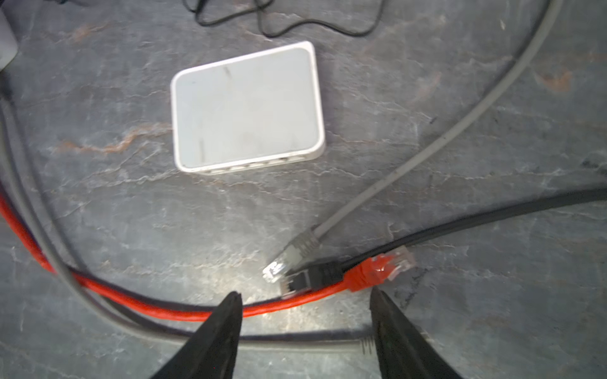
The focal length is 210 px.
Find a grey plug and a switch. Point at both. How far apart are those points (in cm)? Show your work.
Grey plug: pixel (288, 259), depth ≈ 15.1 cm
Switch: pixel (246, 108), depth ≈ 14.2 cm
Offset in the image plane ≈ 10.1 cm
Depth offset = 15.1 - 14.2 = 0.9 cm
Straight-line distance = √(offset in the image plane² + depth offset²) = √(10.1² + 0.9²) = 10.1 cm
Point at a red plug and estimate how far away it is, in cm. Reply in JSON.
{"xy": [381, 267], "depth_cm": 12.5}
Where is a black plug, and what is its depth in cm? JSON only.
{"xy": [305, 275], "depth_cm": 14.1}
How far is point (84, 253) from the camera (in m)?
0.179
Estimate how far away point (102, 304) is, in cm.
17.3
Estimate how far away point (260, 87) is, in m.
0.142
